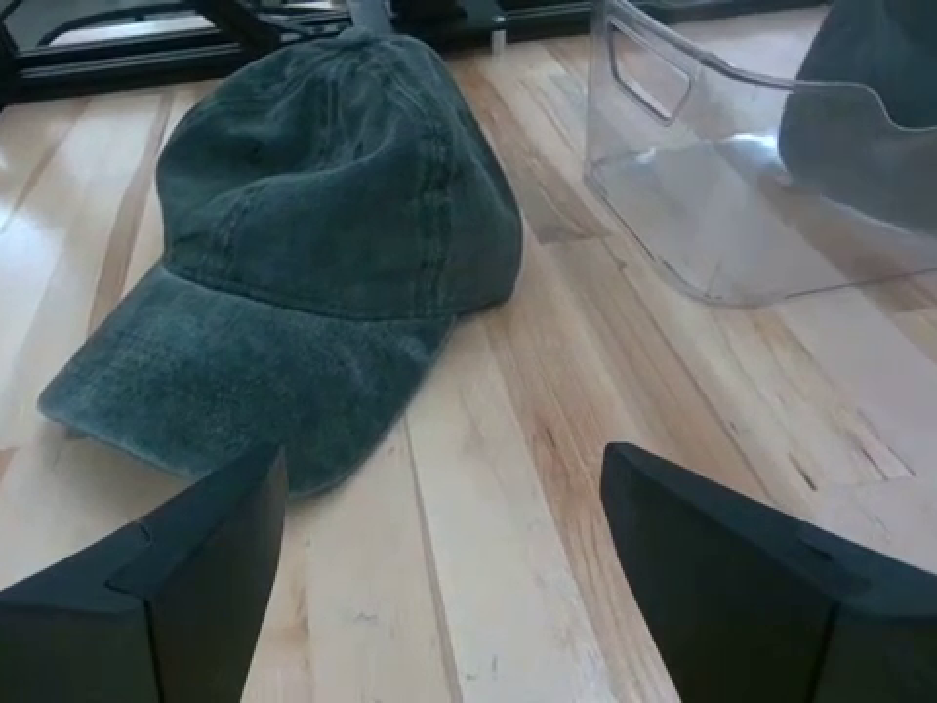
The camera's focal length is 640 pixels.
Query: How far to the left or right of where the gripper is pointing is the brim at pixel <211, 372>? Tell me briefly.
Result: Estimate: 7.4 cm to the left.
Query: Tell me how to nudge the arm so it's aiming right at the hat at pixel <340, 215>. Answer in a sentence.
Result: Go 2.8 cm to the left and 1.9 cm up.
Query: What forward advance puts the fingertips level with the hat at pixel <340, 215>? Tell me briefly.
Result: 15.7 cm from the fingertips.
Query: How far ahead of the fingertips, along the approach axis, is the brim at pixel <211, 372>? Answer in a sentence.
Result: The brim at pixel <211, 372> is 11.8 cm ahead.
